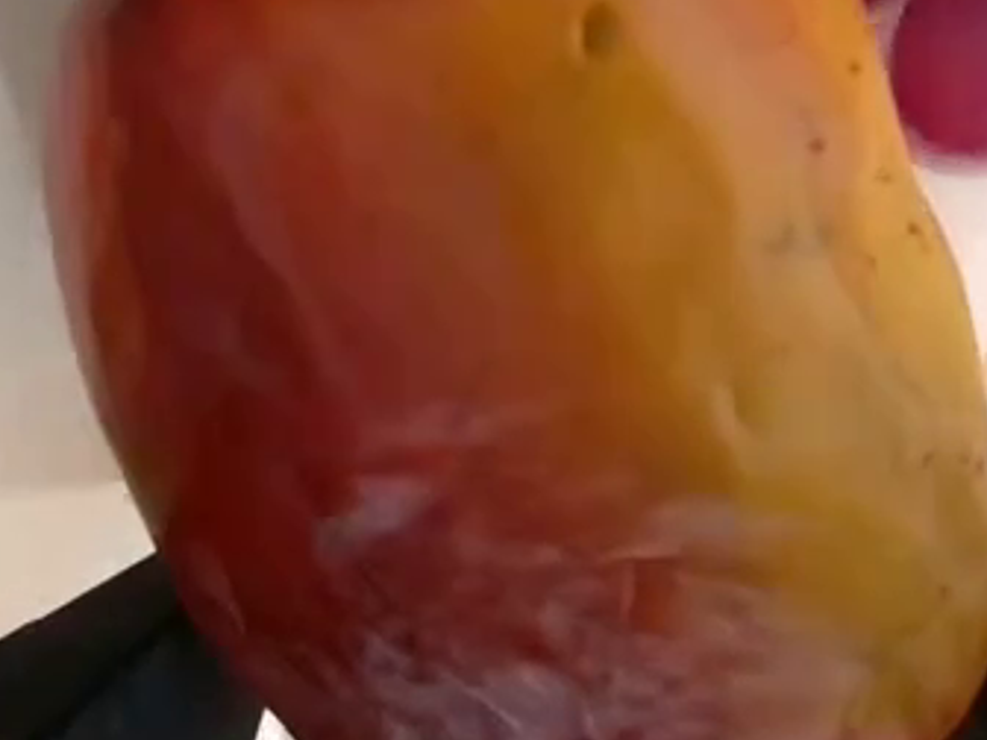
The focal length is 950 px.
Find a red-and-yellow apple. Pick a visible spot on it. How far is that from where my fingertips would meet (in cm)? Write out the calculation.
Where the fingertips would meet: pixel (585, 529), depth ≈ 10.9 cm
Red-and-yellow apple: pixel (530, 336), depth ≈ 6.0 cm
Ahead = object depth − fingertip depth = 6.0 − 10.9 = -4.9 cm
Right of the fingertips ≈ -0.8 cm
Down from the fingertips ≈ -2.0 cm
Total distance = √(ahead² + right² + down²) = √((-4.9)² + (-0.8)² + (-2.0)²) = 5.4 cm
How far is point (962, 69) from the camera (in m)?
0.085
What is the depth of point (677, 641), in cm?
6.7
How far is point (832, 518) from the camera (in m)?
0.064
